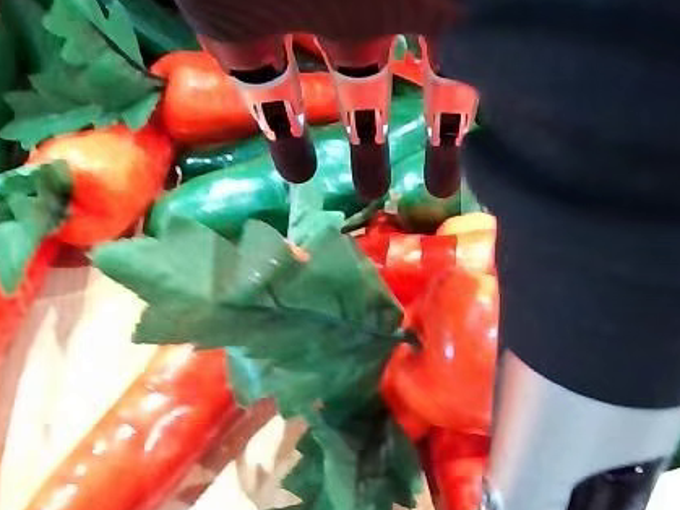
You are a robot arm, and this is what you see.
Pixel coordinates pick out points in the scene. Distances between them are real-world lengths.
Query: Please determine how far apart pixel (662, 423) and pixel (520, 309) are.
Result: approximately 2.4 cm
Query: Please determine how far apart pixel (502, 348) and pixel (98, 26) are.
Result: approximately 24.4 cm
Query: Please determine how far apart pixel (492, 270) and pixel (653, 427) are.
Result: approximately 10.2 cm
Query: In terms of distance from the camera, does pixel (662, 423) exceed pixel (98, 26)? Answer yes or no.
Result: no
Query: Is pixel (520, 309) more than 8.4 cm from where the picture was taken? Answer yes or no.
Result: no
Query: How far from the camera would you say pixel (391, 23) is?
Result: approximately 7.2 cm
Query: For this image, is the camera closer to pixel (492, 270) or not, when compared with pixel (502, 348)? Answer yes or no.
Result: no
